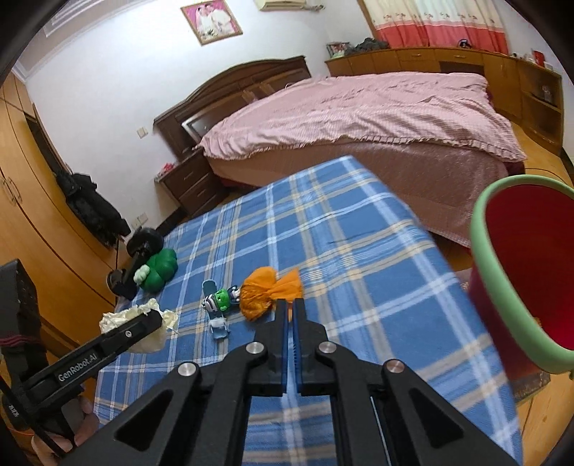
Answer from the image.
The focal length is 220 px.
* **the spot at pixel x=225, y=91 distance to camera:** 1757 millimeters
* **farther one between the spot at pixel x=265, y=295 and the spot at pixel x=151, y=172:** the spot at pixel x=151, y=172
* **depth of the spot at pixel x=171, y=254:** 365 millimeters
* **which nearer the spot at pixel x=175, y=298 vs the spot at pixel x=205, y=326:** the spot at pixel x=205, y=326
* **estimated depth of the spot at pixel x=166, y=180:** 1484 millimeters
